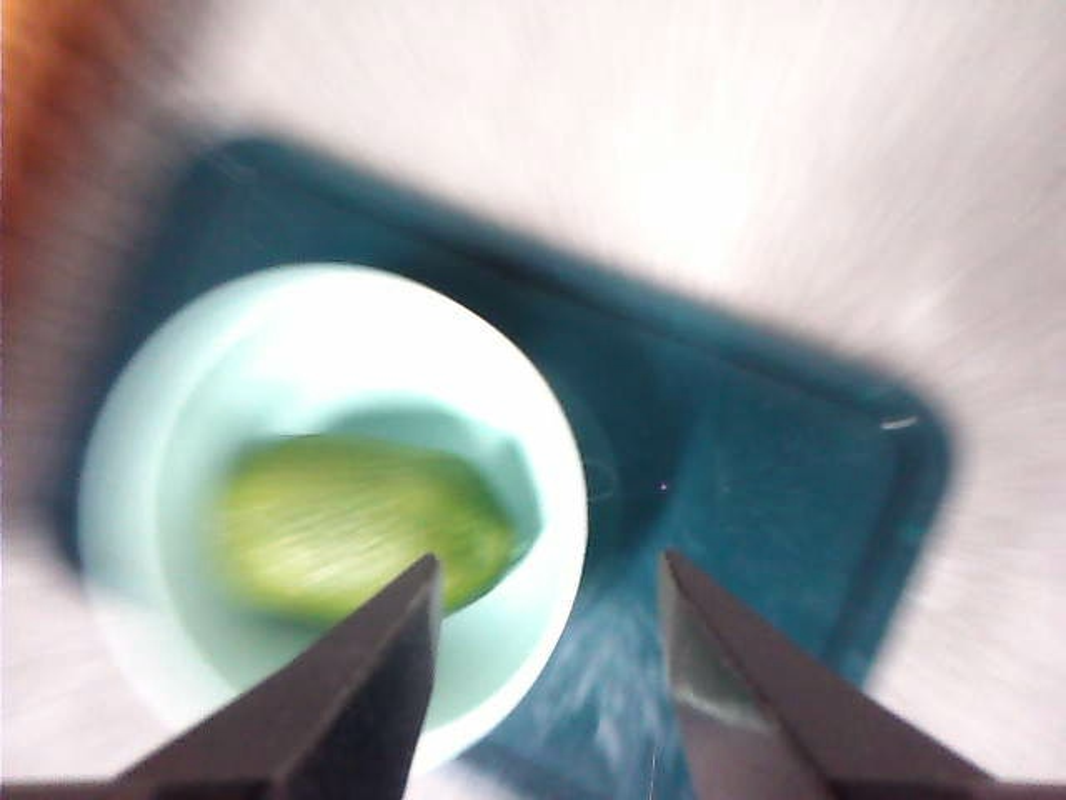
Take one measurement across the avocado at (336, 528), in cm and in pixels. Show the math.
Actual size ≈ 7.8 cm
Edges: (207, 543), (507, 509)
Apparent size = √((507 − 207)² + (543 − 509)²) = 302 px
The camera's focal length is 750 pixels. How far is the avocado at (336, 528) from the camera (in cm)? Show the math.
Depth = focal length × actual size ÷ apparent size = 750 × 7.8 ÷ 302 = 19.4 cm
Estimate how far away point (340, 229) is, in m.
0.244
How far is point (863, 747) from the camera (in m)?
0.070
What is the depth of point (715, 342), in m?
0.225
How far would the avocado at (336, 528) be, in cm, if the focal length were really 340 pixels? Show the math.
Depth = focal length × actual size ÷ apparent size = 340 × 7.8 ÷ 302 = 8.8 cm
